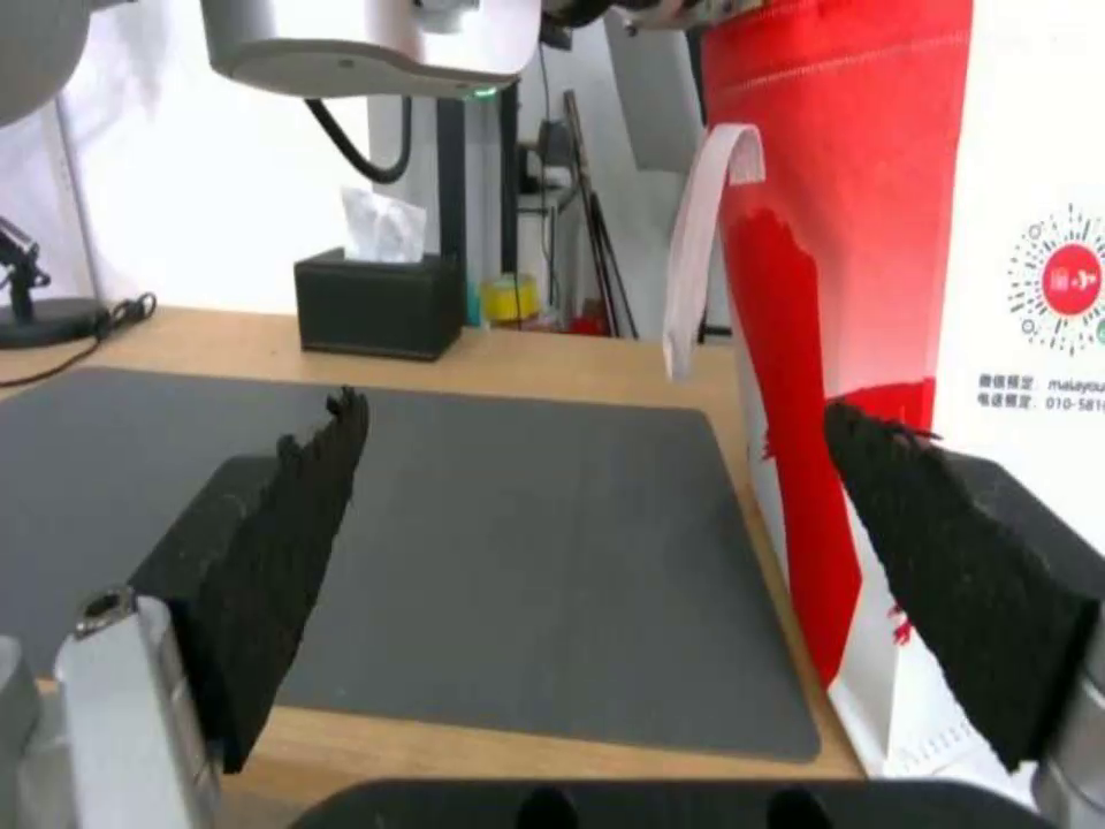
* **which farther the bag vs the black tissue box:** The black tissue box.
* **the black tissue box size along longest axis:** 23.6 centimetres.
